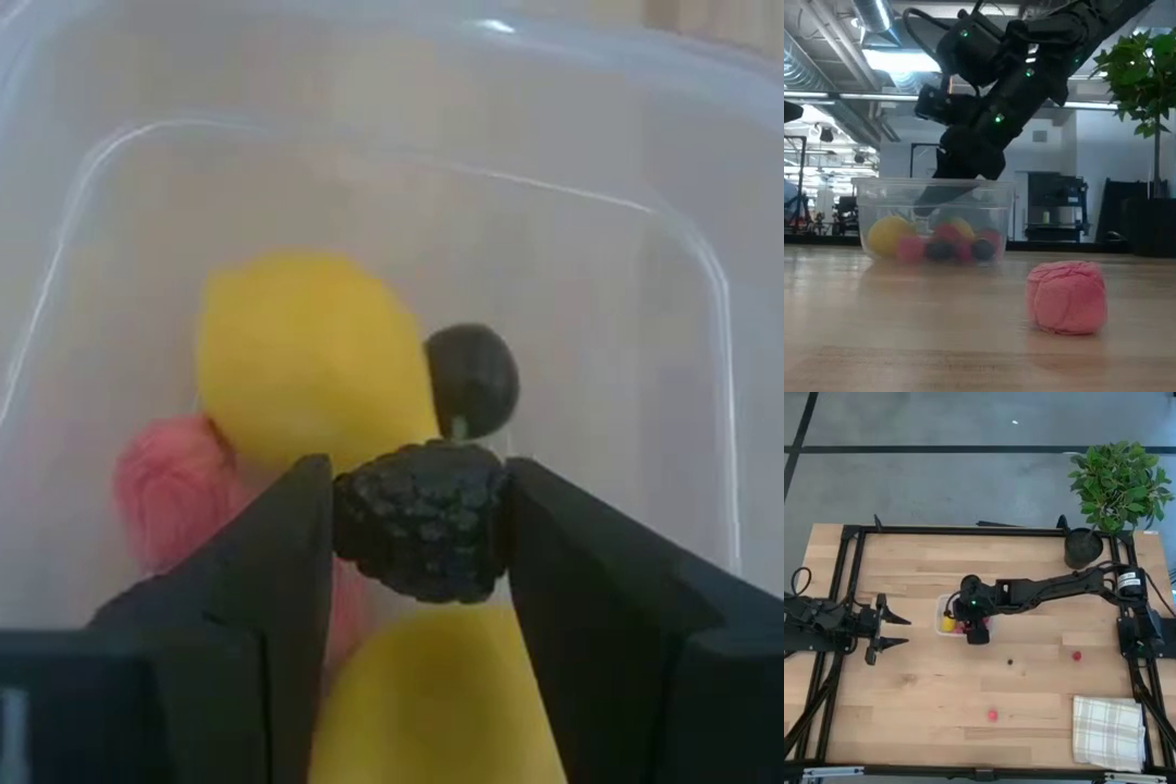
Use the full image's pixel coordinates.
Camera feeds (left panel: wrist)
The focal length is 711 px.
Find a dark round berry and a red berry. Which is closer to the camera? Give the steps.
Dark round berry: pixel (473, 375), depth ~ 14.4 cm
Red berry: pixel (168, 484), depth ~ 12.2 cm
Comparison: 12.2 < 14.4
Closer to the camera: red berry
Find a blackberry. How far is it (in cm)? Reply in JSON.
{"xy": [416, 519], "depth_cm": 9.6}
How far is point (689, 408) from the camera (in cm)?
19.1
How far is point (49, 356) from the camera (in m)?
0.168
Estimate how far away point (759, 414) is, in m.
0.193
